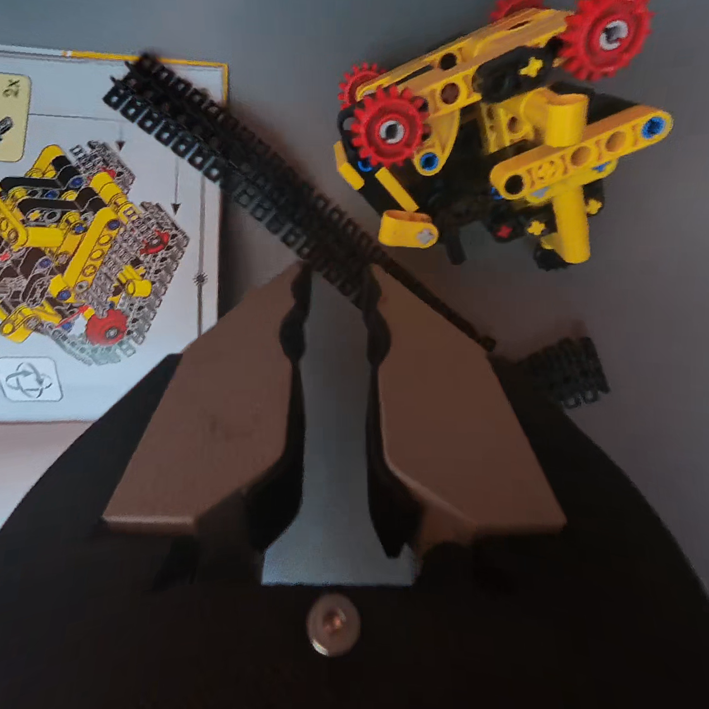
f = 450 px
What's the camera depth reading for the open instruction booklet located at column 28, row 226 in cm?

That's 13 cm.

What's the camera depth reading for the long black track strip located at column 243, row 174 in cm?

That's 14 cm.

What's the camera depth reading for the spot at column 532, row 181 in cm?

That's 11 cm.

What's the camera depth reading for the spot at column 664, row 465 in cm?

That's 19 cm.

